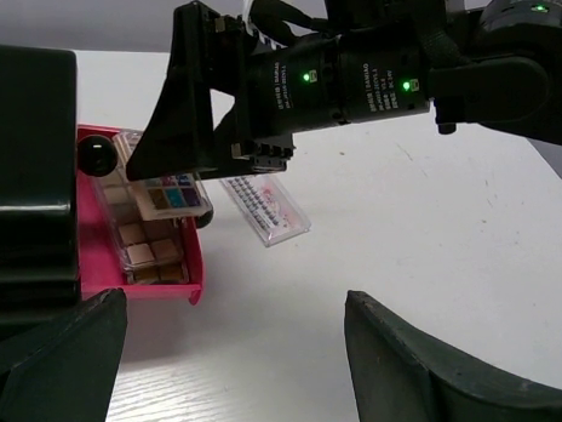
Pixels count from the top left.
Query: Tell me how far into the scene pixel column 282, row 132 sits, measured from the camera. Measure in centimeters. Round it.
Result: 32
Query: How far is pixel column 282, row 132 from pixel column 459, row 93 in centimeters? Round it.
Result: 11
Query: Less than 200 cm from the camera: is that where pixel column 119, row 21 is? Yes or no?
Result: yes
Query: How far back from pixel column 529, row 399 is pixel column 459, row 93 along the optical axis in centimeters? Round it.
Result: 19
